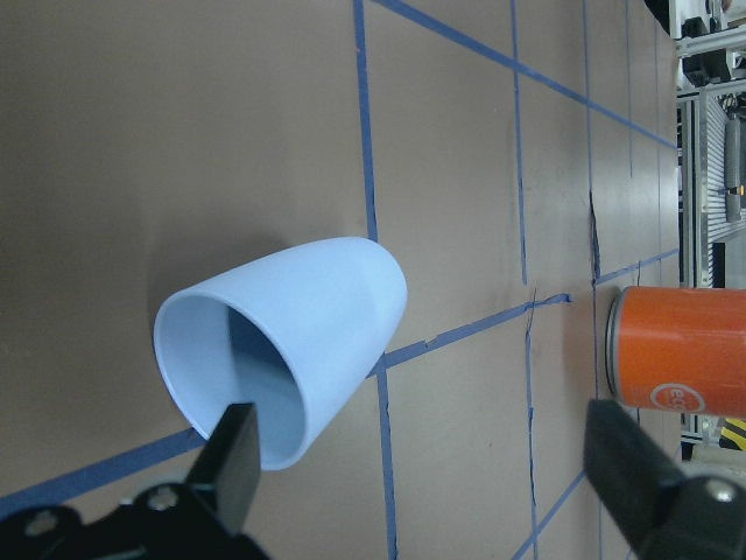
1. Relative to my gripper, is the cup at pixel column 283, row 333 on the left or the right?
Left.
